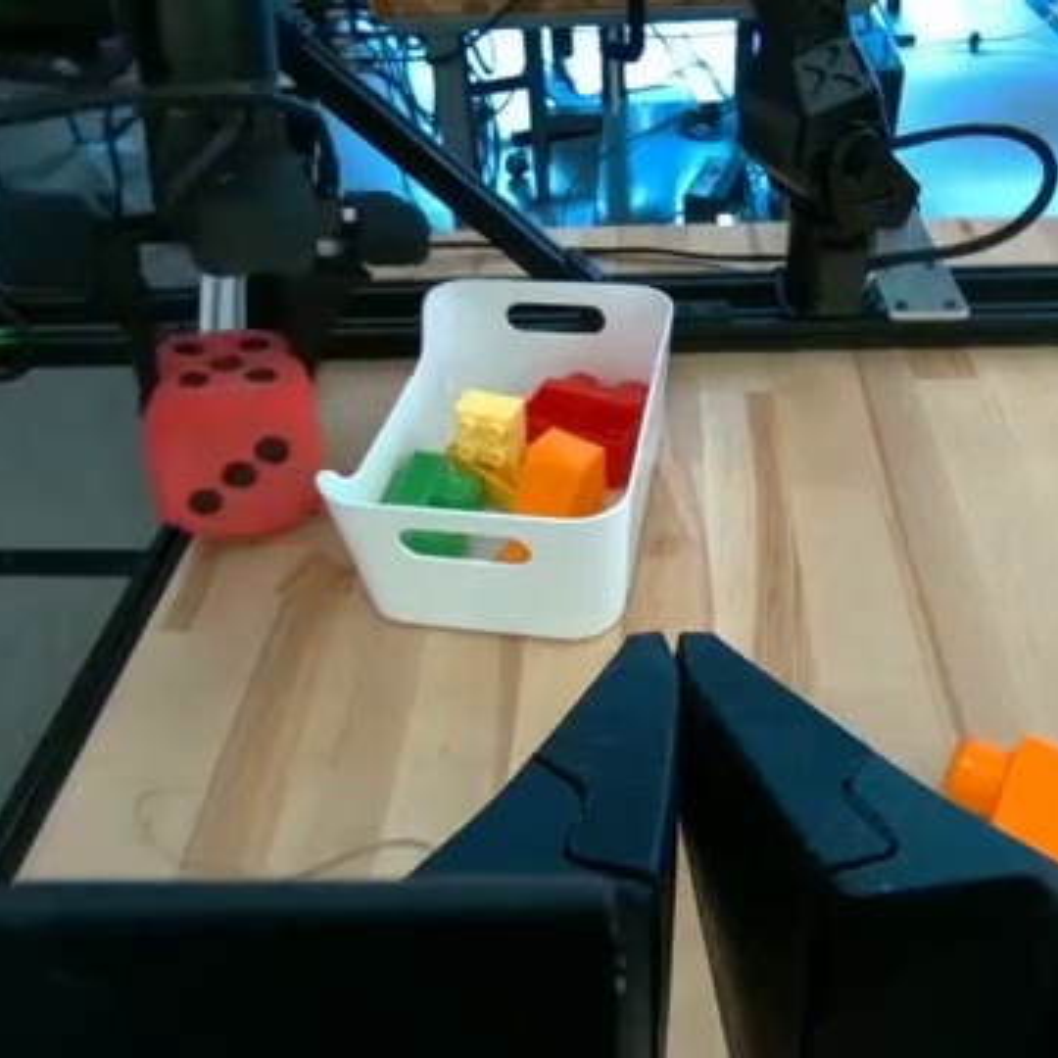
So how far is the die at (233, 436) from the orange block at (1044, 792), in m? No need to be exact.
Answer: Roughly 0.38 meters in a straight line.
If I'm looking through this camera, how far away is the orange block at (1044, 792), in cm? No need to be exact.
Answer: The depth is 34 centimeters.
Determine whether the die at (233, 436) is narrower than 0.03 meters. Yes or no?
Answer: no
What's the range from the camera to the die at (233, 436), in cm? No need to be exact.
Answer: Estimated at 46 centimeters.
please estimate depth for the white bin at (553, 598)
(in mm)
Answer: Roughly 420 millimeters.
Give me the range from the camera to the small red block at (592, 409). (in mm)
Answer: Estimated at 510 millimeters.
